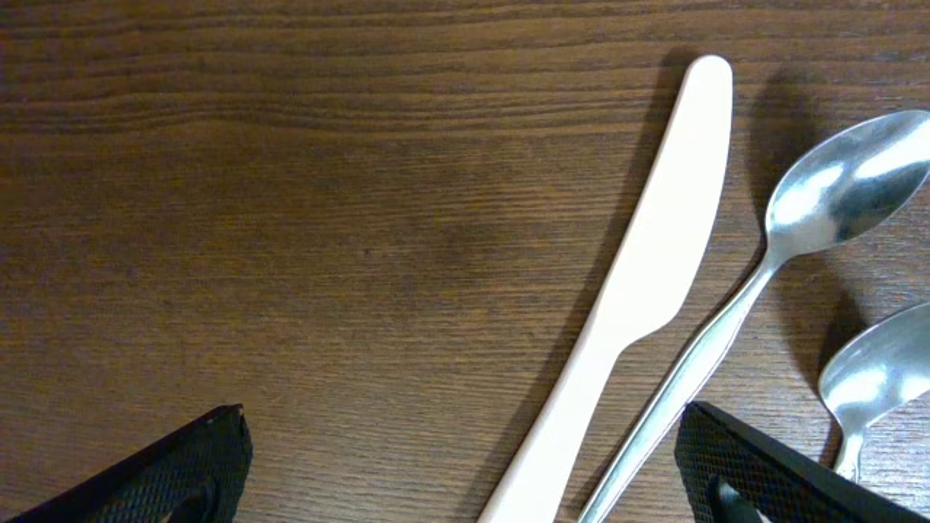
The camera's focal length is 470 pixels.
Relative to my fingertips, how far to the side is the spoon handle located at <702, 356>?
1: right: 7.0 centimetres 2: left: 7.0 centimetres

1

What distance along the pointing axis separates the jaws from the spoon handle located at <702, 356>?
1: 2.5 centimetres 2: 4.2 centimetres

2

